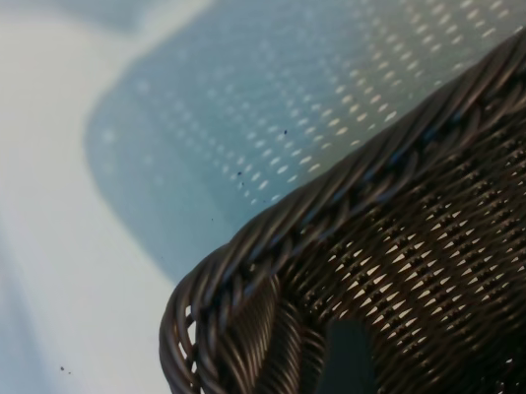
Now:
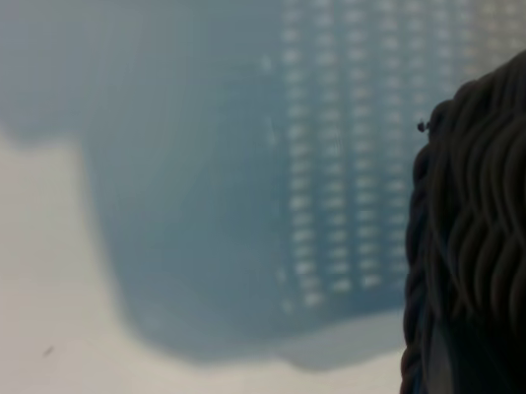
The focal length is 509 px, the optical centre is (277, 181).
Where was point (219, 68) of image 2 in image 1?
out of view
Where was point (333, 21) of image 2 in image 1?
out of view
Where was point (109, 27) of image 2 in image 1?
out of view
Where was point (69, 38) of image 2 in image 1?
out of view
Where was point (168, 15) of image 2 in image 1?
out of view
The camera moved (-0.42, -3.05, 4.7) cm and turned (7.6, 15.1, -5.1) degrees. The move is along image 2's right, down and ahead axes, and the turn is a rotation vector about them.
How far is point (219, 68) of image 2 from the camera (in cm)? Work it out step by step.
Same point in image 1: out of view, so can't triangulate
Estimated depth ≈ 21.1 cm
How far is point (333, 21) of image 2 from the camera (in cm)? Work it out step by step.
Same point in image 1: out of view, so can't triangulate
Estimated depth ≈ 22.7 cm
